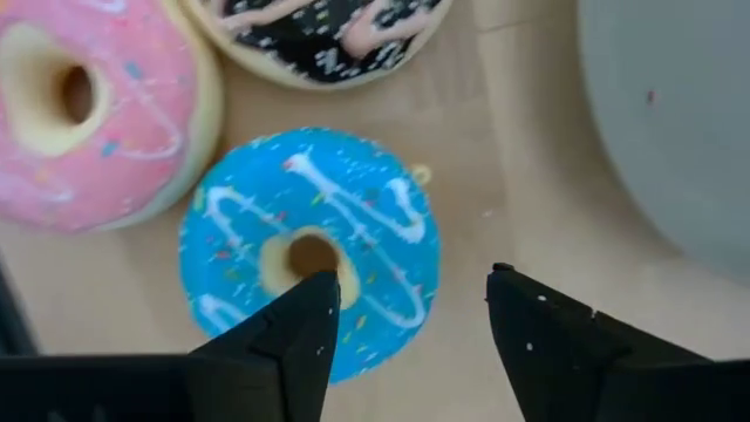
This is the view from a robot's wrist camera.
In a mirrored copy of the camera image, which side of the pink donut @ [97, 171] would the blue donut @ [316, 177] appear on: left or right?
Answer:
left
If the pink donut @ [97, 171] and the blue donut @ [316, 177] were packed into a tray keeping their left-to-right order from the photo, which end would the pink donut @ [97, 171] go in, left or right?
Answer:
left
